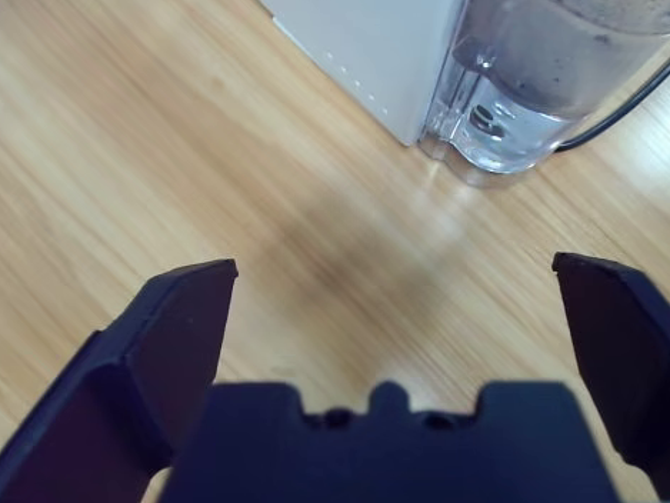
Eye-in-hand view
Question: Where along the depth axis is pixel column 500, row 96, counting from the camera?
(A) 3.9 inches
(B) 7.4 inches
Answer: B

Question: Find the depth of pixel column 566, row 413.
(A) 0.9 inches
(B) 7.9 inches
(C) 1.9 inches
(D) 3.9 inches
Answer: C

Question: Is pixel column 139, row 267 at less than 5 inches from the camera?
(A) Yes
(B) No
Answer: B

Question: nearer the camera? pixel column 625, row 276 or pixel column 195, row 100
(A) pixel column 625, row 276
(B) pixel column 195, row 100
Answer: A

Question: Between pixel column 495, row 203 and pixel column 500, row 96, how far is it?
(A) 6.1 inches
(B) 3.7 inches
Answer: B

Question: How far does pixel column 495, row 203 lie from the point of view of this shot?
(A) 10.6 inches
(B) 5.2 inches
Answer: A

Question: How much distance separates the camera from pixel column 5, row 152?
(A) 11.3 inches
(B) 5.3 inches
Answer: A

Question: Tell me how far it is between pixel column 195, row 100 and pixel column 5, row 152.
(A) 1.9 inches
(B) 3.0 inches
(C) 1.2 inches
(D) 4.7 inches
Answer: D

